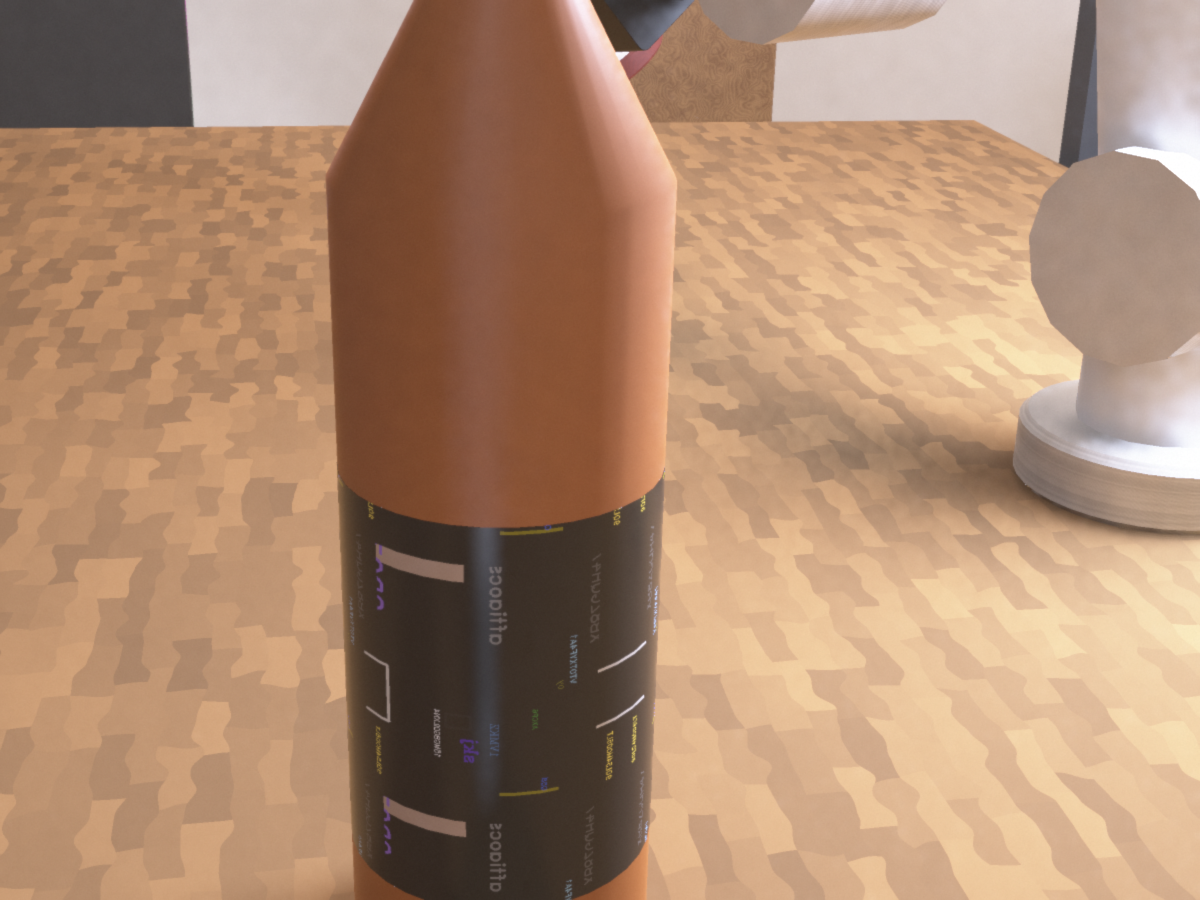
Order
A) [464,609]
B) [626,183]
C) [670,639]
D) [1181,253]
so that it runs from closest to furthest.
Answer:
[626,183], [464,609], [670,639], [1181,253]

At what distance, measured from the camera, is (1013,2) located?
3.399m

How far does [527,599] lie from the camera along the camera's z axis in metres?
0.407

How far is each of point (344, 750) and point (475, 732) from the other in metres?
0.179

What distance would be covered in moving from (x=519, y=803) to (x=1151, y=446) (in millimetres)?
465

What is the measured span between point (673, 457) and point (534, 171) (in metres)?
0.484

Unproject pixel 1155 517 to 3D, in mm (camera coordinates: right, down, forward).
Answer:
(262, 32, 769)

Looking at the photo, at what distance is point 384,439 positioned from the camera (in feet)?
1.312

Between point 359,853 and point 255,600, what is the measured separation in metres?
0.244

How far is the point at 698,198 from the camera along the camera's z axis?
4.521 feet

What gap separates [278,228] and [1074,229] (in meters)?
0.682

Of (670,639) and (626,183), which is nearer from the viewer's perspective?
(626,183)

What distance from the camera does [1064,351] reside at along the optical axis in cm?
102.4

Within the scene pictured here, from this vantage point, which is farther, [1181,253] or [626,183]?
[1181,253]

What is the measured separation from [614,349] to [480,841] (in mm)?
140

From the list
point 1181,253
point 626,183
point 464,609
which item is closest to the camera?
point 626,183

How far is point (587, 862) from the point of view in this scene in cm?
44.6

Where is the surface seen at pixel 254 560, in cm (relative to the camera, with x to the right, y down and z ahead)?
(-15.4, 4.9, 72.5)

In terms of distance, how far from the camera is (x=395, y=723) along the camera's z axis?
43.0 centimetres

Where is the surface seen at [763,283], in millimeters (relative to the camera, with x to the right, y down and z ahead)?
(115, -117, 1148)

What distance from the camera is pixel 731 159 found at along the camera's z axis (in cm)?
152.5

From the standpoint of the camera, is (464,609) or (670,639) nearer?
(464,609)

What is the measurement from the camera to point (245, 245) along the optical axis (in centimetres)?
120.7
